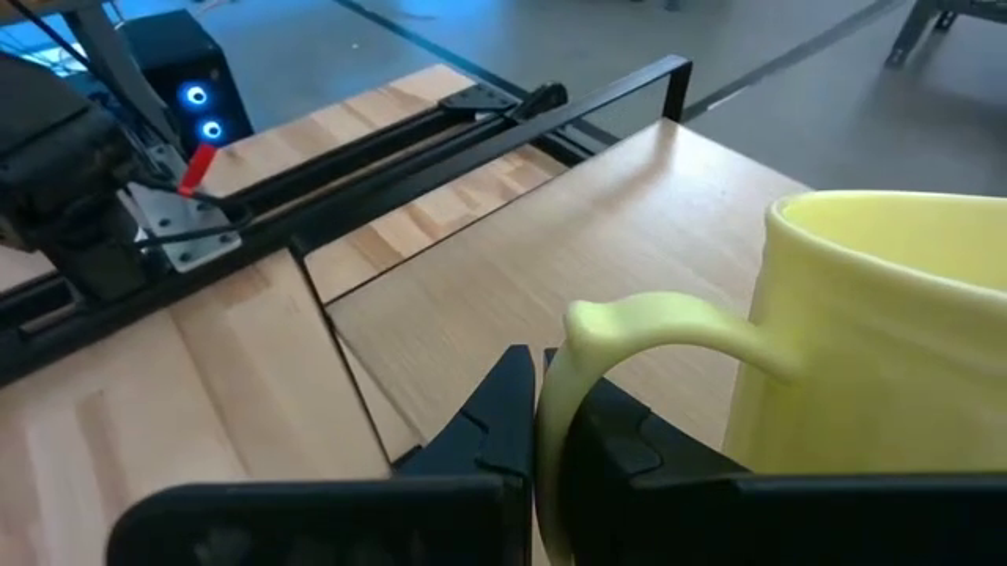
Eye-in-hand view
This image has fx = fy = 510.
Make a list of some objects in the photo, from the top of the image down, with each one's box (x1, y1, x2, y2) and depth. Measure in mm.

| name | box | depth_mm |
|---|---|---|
| black computer speaker | [120, 9, 253, 156] | 1492 |
| black metal rail | [230, 85, 518, 215] | 528 |

